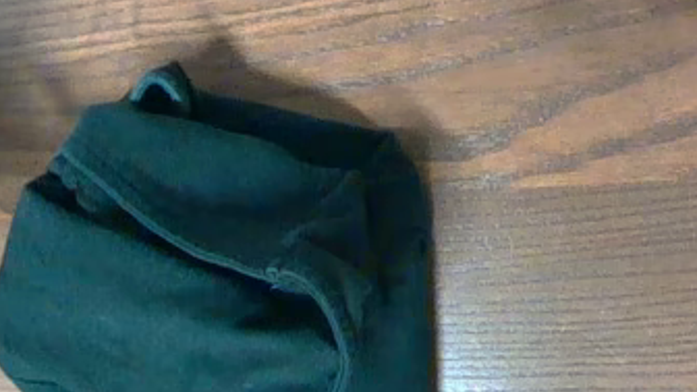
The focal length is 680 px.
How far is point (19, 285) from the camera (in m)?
0.26
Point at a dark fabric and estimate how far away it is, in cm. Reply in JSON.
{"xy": [212, 305], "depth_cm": 23.7}
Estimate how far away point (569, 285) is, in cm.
26.4
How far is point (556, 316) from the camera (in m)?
0.27
